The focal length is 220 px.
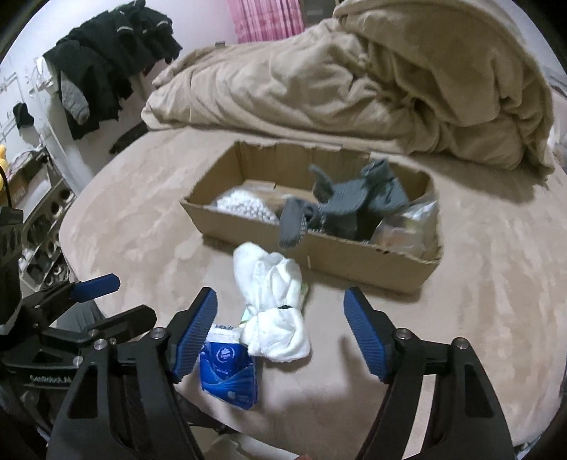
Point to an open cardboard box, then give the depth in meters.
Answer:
(372, 264), 0.165 meters

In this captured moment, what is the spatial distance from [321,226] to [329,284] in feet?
0.218

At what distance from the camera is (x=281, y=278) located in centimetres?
15.7

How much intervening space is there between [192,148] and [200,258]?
13.14 inches

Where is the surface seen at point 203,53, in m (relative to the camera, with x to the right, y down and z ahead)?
(-0.305, -0.711, 0.613)

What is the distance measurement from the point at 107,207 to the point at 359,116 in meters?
0.546

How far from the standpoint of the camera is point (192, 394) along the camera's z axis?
0.165m

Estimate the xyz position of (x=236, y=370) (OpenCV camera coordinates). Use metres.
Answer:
(-0.036, 0.113, 0.149)

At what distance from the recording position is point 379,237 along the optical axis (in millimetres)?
187

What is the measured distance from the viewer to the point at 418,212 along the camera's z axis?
178 mm

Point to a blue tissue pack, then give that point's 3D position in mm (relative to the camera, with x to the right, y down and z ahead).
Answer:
(230,372), at (-41, 116, 150)

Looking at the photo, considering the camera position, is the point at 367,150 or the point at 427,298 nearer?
the point at 427,298

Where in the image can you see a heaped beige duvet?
(354,81)

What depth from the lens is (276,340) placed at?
0.137 m

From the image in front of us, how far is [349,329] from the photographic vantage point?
17.8 centimetres

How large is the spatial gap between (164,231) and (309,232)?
22.7 centimetres

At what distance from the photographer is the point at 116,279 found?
0.175m

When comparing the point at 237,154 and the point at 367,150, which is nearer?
the point at 237,154

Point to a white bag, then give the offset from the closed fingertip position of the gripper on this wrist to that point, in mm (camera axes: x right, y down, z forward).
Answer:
(245, 207), offset (-37, -61, 87)

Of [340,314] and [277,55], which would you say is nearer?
[340,314]

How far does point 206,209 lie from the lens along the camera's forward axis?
0.667ft
